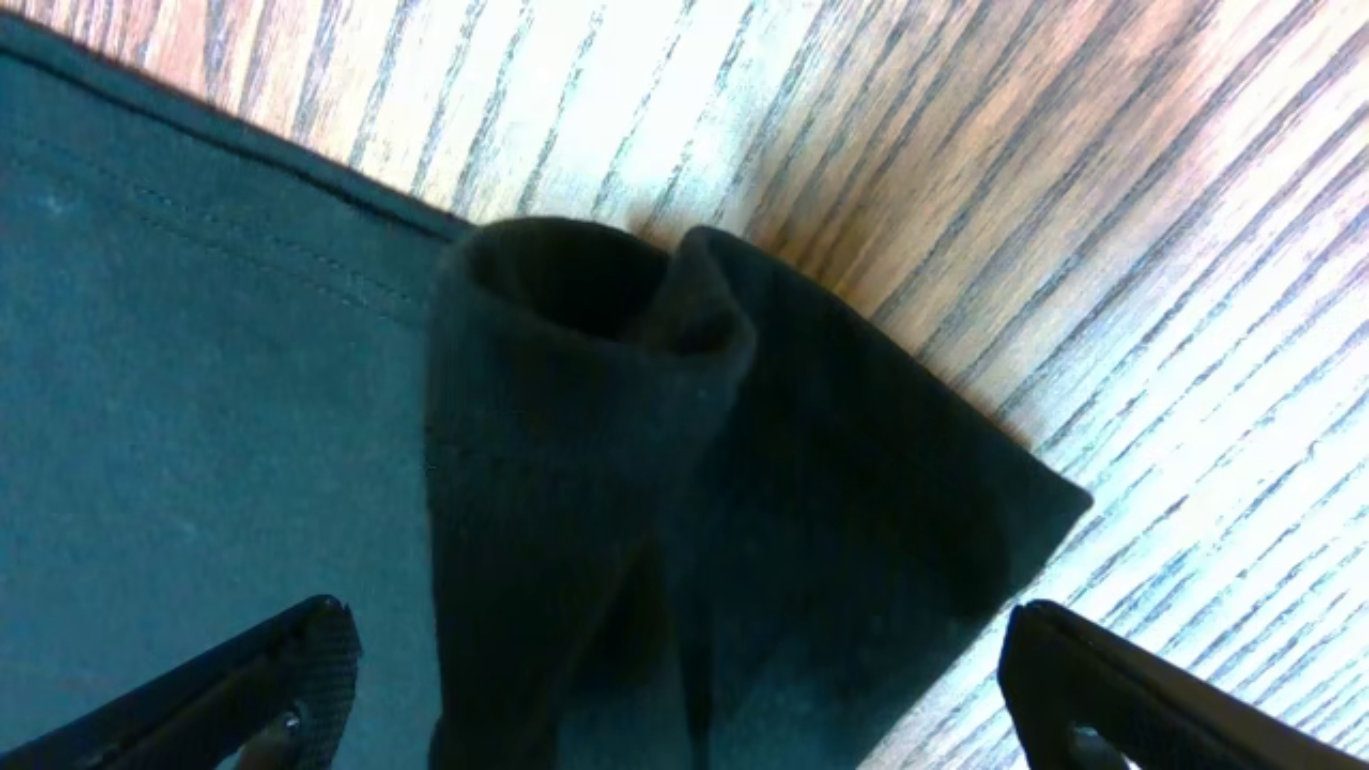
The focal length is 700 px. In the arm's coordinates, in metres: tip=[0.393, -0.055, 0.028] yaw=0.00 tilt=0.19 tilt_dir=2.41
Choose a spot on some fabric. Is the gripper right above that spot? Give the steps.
Fabric: pixel (730, 533)
Spot straight below the gripper: (703, 524)
Error right in the image ≈ 0.005 m
Error up in the image ≈ -0.002 m
Image right, in the arm's axes = (cos(yaw), sin(yaw)) = (cos(0.00), sin(0.00)) = (1.000, 0.000)
Image up, in the arm's axes = (-sin(yaw), cos(yaw)) = (0.000, 1.000)
Move = error right × image right + error up × image up = 0.005 × (1.000, 0.000) + (-0.002) × (0.000, 1.000) = (0.005, -0.002) m
Goal = tip + move = (0.393, -0.055) + (0.005, -0.002) = (0.398, -0.057) m
Distance to move = √(0.005² + (-0.002)²) = 0.005 m
Lined up (within 0.02 m)? 0.005 < 0.02, so yes
